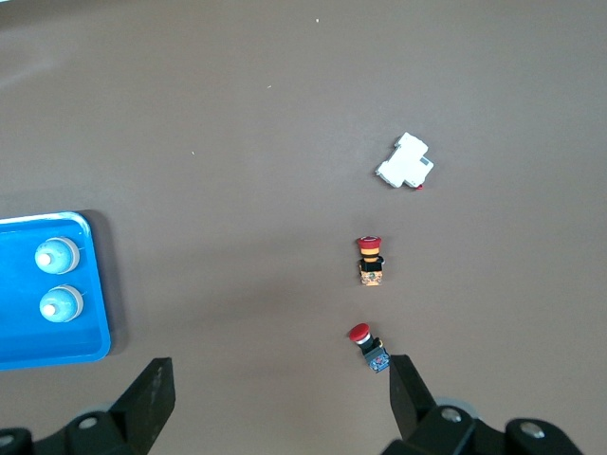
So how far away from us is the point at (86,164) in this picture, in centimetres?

62.5

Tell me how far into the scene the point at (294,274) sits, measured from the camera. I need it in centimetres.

63.1

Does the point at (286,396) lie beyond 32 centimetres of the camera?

yes

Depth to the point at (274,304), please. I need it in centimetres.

63.9

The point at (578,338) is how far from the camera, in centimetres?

62.1

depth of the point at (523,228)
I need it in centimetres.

60.4

